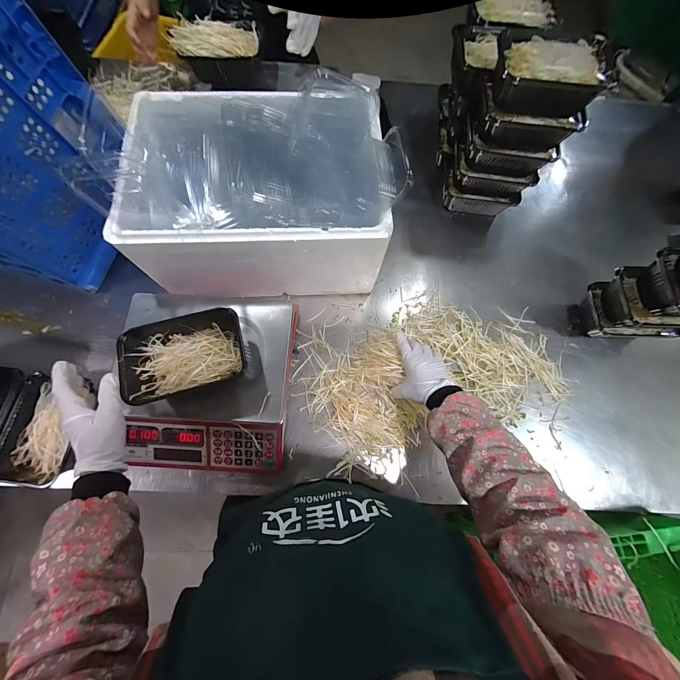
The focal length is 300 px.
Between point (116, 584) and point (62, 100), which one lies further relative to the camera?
point (62, 100)

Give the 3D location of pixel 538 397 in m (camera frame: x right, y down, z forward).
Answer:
(0.418, 0.121, 0.627)

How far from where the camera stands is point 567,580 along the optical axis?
0.261 metres

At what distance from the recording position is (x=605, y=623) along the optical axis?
0.226m

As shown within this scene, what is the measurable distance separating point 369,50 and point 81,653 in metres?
2.652

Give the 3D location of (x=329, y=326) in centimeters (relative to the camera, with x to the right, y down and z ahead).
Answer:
(-2.3, -3.0, 65.3)

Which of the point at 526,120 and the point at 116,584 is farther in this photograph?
the point at 526,120

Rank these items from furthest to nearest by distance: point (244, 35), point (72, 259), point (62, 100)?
point (244, 35) → point (72, 259) → point (62, 100)

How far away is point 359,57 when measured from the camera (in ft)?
6.229

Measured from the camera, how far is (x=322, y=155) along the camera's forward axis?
50.9 centimetres

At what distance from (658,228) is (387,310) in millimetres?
773

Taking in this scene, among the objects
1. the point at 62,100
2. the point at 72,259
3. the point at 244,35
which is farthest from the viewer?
the point at 244,35

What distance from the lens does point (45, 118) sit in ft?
1.584

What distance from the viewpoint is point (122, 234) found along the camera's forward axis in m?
0.458

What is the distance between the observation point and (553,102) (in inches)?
19.46

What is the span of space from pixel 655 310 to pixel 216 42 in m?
1.048

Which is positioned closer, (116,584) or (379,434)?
(116,584)

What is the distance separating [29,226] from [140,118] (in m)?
0.268

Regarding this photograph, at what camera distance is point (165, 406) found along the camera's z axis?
1.608 ft

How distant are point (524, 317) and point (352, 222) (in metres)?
0.469

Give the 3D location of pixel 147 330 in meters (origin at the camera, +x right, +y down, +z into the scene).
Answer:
(-0.310, -0.015, 0.479)

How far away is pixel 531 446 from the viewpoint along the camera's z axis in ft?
1.966

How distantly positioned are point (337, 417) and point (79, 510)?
1.257 feet
